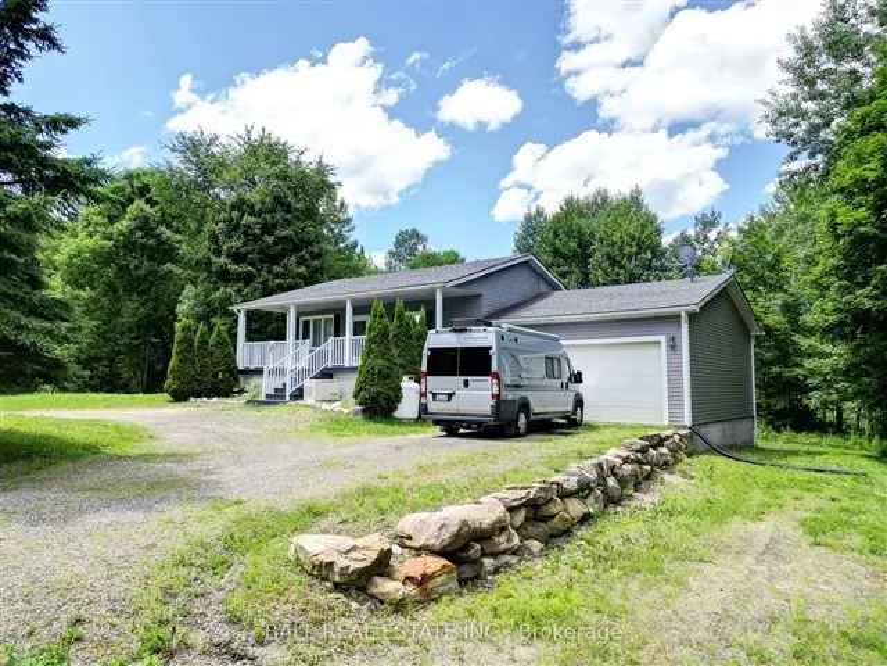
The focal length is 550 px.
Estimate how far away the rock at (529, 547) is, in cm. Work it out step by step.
Edges: (517, 548), (544, 548)
True span ~ 26.4 cm
Span in pixels = 544 - 517 = 27 px
Distance from the camera = focal length * true span / span in pixels = 550 * 26.4 / 27 = 537.8 cm
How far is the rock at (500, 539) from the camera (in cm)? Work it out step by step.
Edges: (483, 553), (518, 534)
True span ~ 37.2 cm
Span in pixels = sqrt((518 - 483)**2 + (553 - 534)**2) = 40 px
Distance from the camera = focal length * true span / span in pixels = 550 * 37.2 / 40 = 511.5 cm
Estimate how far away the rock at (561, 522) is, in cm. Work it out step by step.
Edges: (550, 534), (572, 516)
True span ~ 31.5 cm
Span in pixels = sqrt((572 - 550)**2 + (534 - 516)**2) = 28 px
Distance from the camera = focal length * true span / span in pixels = 550 * 31.5 / 28 = 618.8 cm
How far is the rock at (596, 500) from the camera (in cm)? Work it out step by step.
Edges: (591, 490), (600, 513)
True span ~ 31.2 cm
Span in pixels = sqrt((600 - 591)**2 + (513 - 490)**2) = 25 px
Distance from the camera = focal length * true span / span in pixels = 550 * 31.2 / 25 = 686.4 cm
